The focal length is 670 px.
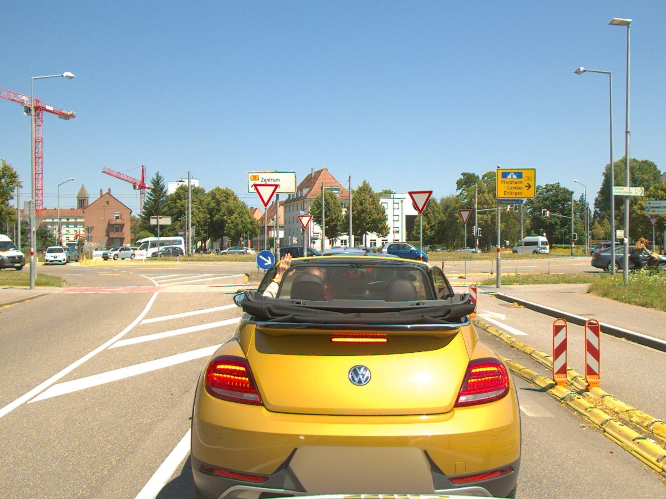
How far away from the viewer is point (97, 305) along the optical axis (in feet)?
63.1

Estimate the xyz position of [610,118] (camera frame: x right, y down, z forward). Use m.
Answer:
(13.61, -6.12, 32.35)

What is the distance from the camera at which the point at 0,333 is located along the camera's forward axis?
44.1ft

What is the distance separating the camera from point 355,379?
3.30 m

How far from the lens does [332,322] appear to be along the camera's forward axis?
12.0ft

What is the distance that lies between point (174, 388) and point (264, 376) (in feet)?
14.0

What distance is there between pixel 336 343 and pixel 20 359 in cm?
796

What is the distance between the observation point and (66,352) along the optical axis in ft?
34.4

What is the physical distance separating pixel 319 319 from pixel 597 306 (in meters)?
13.9

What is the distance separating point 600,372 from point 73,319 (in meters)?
12.0

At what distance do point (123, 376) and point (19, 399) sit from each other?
1.33m

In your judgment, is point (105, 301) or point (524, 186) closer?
point (105, 301)

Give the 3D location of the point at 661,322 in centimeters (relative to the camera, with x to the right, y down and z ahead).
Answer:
(633, 133, 1271)

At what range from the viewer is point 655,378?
8055mm

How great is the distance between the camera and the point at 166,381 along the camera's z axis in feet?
25.6

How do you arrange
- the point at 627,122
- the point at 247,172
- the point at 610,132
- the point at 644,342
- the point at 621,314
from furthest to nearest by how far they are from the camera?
the point at 610,132, the point at 247,172, the point at 627,122, the point at 621,314, the point at 644,342

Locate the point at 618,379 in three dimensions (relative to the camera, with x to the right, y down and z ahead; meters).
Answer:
(3.32, 1.45, 7.68)

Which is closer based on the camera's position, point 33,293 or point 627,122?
point 627,122

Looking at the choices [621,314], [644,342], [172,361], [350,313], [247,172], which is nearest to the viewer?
[350,313]

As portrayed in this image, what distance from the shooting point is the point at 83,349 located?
1079 cm

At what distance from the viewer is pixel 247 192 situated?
2496 cm

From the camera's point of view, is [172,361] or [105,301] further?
[105,301]

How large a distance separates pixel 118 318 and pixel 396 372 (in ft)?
43.8
